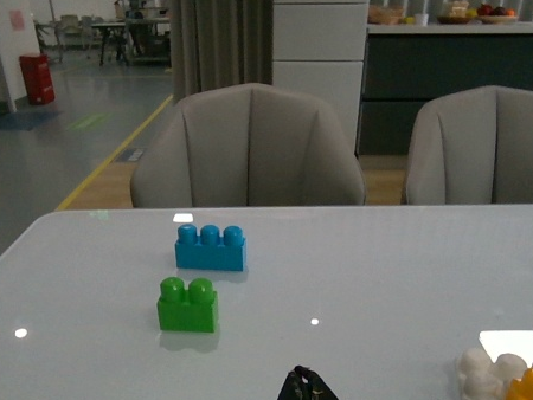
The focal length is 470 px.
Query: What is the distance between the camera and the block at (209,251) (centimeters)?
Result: 65.3 cm
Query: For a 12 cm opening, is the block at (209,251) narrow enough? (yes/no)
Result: Yes
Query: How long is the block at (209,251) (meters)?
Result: 0.095 m
